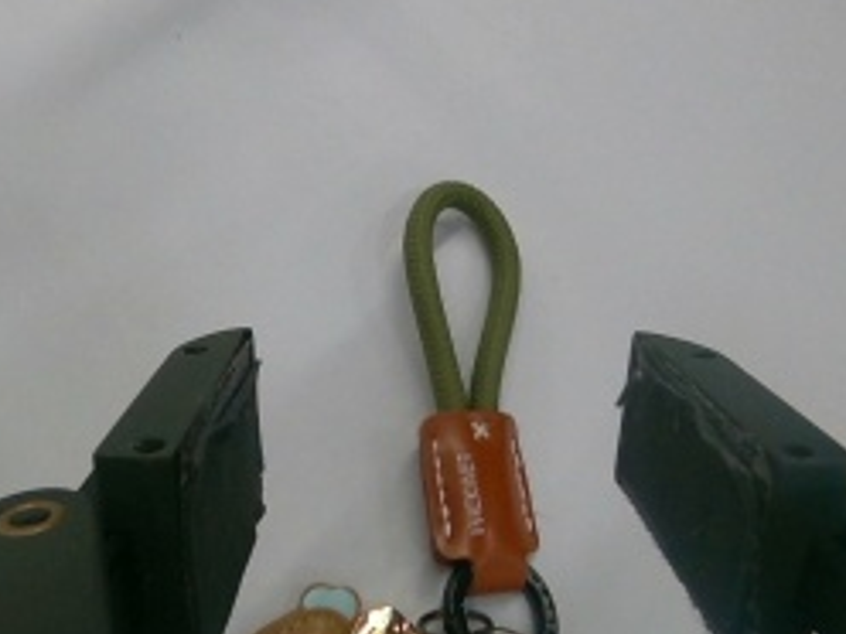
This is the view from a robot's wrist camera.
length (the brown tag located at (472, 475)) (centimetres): 4.0
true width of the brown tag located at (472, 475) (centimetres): 2.2
